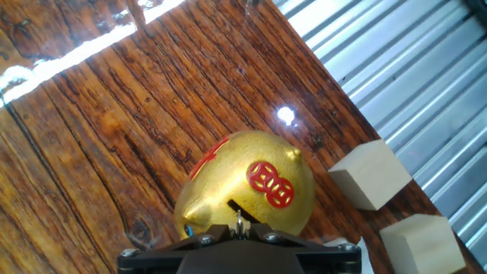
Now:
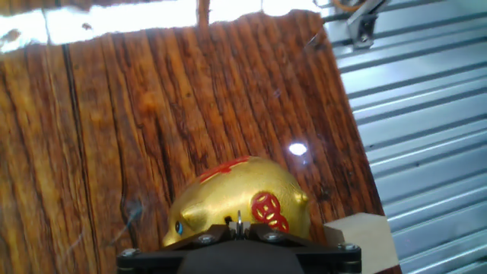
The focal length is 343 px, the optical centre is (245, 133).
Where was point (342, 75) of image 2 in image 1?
[289, 20]
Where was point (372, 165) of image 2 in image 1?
[352, 96]
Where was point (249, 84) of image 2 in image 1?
[203, 65]
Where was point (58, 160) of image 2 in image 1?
[46, 214]
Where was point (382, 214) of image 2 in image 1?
[378, 138]
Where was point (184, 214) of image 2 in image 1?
[186, 215]
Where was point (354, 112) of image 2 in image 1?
[315, 52]
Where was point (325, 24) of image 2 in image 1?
out of view
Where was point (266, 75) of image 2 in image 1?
[216, 50]
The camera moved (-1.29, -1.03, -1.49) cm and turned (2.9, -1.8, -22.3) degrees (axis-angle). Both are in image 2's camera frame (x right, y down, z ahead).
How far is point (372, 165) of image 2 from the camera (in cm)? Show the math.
Same point in image 1: (352, 96)
Lens distortion: small
Without the rotation = (352, 96) rotated by (-2.9, 1.8, 22.3) degrees = (366, 159)
Shift in x = 366 − 372 = -6 px, too small to triangulate
Depth ≈ 49.0 cm
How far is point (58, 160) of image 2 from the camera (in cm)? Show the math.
Same point in image 1: (46, 214)
Lens distortion: small
Without the rotation = (46, 214) rotated by (-2.9, 1.8, 22.3) degrees = (40, 151)
Shift in x = 40 − 58 = -18 px
Pixels from centre = 40 − 245 = -205 px
Depth = (focal length × move right − pixels from centre × move ahead) / shift = (343 × (-1.29) − (-205) × (-1.49)) / (-18) = (-442.47 − 305.45) / (-18) = -747.92 / (-18) = 41.6 cm
